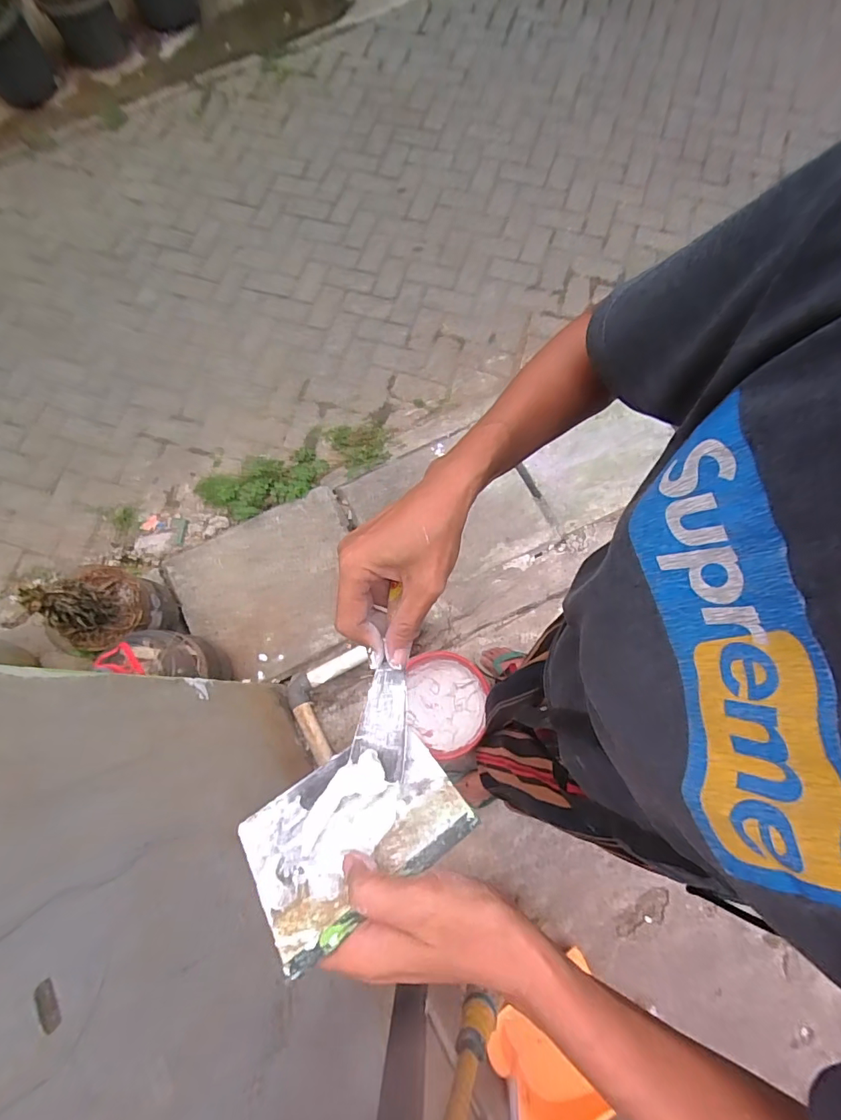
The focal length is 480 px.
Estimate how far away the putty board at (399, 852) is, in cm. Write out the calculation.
Opposite edges: (262, 909), (443, 770)
True size ~ 13.0 cm
Size in the image = sqrt((443 - 262)**2 + (909 - 770)**2) = 228 px
Depth = focal length * true size / size in the image = 480 * 13.0 / 228 = 27.4 cm
